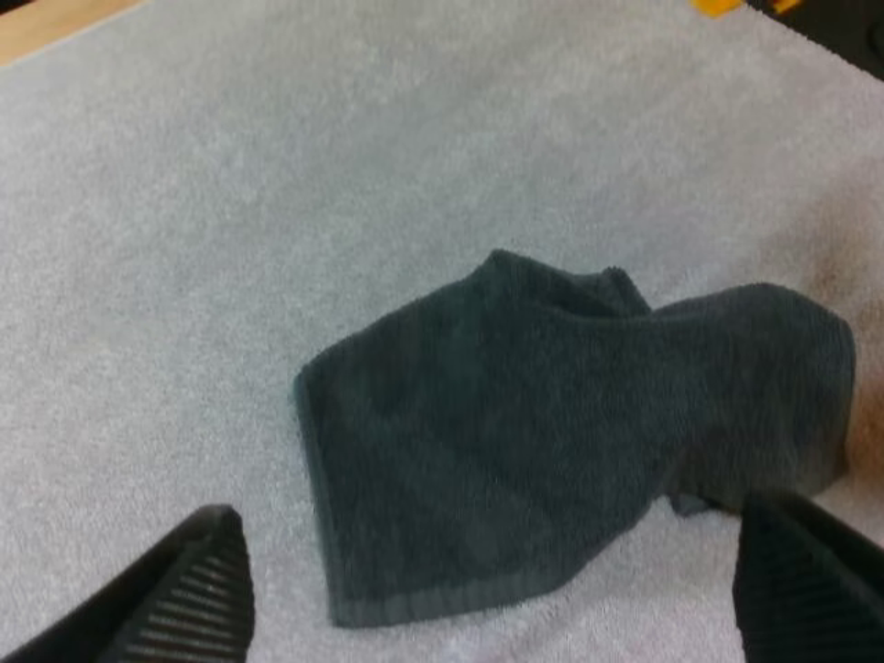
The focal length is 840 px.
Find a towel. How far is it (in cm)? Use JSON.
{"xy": [492, 431], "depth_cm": 42.9}
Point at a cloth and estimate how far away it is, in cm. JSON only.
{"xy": [238, 178], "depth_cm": 52.8}
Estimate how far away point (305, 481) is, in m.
0.418
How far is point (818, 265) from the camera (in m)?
0.512
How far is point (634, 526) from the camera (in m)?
0.413
